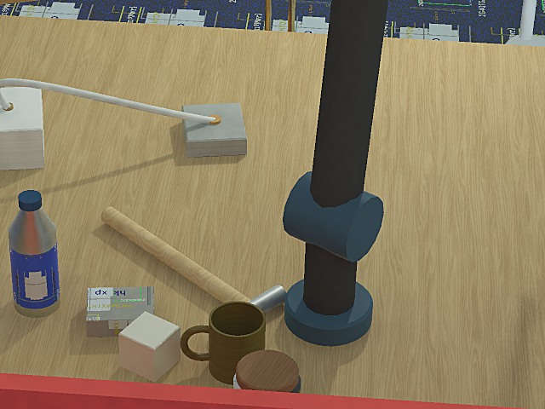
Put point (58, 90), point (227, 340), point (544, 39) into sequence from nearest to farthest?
point (227, 340)
point (58, 90)
point (544, 39)

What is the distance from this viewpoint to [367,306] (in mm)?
2340

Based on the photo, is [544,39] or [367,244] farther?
[544,39]

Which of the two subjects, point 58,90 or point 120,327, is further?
point 58,90

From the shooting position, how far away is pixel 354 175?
2.21 meters

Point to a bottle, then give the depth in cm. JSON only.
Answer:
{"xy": [33, 258], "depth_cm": 230.2}

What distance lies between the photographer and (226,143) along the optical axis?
2.67 metres

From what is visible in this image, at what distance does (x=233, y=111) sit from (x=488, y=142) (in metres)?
0.40

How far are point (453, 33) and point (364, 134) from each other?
2.63 meters

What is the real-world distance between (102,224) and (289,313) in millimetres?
353

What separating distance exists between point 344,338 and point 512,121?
62.3 centimetres

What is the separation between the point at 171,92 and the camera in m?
2.83

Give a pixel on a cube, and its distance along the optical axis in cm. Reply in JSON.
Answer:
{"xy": [149, 346], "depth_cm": 223.0}

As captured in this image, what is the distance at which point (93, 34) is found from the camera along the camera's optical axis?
9.751 ft

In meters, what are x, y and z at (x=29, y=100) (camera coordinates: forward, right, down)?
(2.666, -0.366, -0.157)

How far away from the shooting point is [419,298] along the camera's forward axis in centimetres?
241.2

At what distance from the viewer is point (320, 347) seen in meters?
2.32

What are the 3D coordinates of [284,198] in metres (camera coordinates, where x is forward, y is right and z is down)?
(2.598, 0.018, -0.009)

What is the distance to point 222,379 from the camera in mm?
2259
